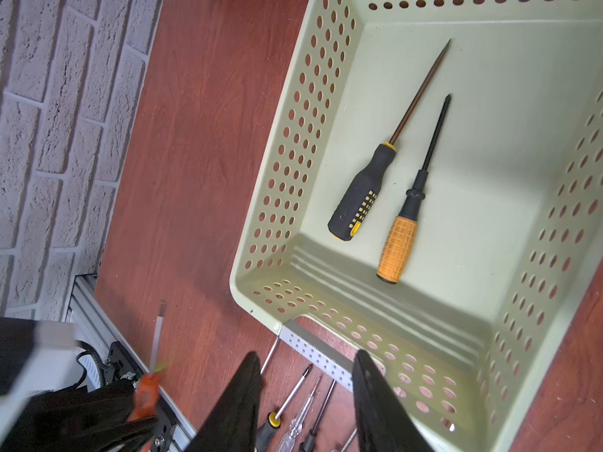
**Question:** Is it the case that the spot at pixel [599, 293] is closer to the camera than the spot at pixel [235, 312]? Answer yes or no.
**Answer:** Yes

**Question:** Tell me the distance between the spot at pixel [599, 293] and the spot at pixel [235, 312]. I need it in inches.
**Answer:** Around 13.7 in.

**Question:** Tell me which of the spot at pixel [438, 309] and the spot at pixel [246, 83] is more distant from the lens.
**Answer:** The spot at pixel [246, 83] lies farther out.

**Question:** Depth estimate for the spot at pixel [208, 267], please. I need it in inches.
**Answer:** Roughly 14.7 in from the viewpoint.

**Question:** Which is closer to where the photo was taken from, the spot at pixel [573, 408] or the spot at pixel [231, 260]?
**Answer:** That's the spot at pixel [573, 408].

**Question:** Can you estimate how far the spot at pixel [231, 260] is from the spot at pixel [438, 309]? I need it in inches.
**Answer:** Around 10.0 in, point to point.

